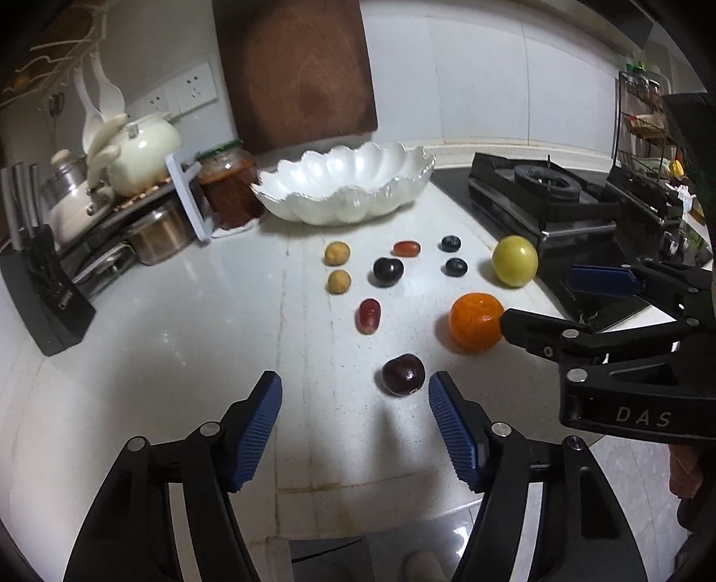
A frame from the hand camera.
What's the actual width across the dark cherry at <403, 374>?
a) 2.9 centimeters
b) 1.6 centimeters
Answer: a
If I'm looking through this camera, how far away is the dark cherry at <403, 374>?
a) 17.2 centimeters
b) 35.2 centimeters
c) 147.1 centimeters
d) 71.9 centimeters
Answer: a
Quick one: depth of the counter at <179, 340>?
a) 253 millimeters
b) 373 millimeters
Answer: a
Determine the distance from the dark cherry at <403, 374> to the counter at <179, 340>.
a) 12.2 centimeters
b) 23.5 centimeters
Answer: b
